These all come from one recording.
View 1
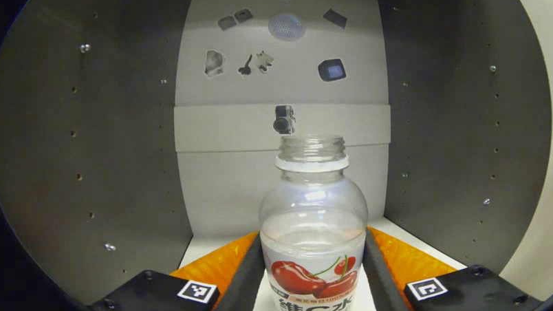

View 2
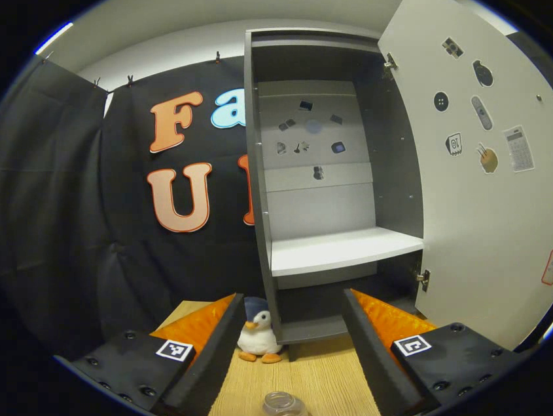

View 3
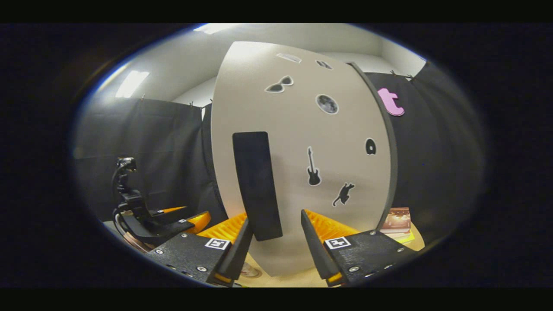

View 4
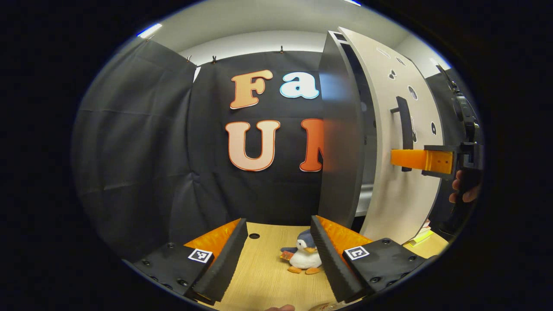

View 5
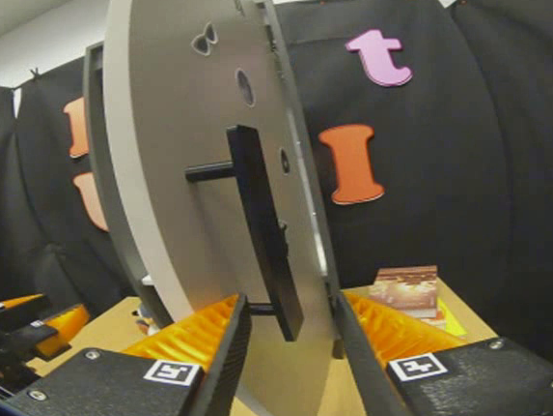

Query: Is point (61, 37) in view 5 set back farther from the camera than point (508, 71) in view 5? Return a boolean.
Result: true
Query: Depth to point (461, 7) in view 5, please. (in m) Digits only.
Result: 0.773
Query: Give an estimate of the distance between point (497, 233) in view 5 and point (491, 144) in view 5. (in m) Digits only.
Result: 0.346
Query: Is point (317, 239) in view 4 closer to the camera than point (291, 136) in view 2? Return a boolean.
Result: true
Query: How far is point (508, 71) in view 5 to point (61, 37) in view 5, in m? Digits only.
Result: 2.435
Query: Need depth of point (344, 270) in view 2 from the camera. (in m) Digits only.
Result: 0.632
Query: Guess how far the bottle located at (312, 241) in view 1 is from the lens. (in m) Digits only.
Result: 0.103
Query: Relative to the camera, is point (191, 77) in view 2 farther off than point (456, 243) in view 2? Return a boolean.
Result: true
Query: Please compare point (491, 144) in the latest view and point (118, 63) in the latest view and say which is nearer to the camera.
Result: point (118, 63) in the latest view
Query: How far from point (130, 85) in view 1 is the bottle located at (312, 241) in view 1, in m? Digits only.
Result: 0.222
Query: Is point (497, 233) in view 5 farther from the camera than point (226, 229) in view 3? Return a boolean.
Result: true
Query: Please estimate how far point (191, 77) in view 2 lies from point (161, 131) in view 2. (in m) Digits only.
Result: 0.372
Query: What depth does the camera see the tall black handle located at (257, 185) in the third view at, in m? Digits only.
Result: 0.118
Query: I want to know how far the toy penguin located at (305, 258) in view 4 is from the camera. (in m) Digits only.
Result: 0.326
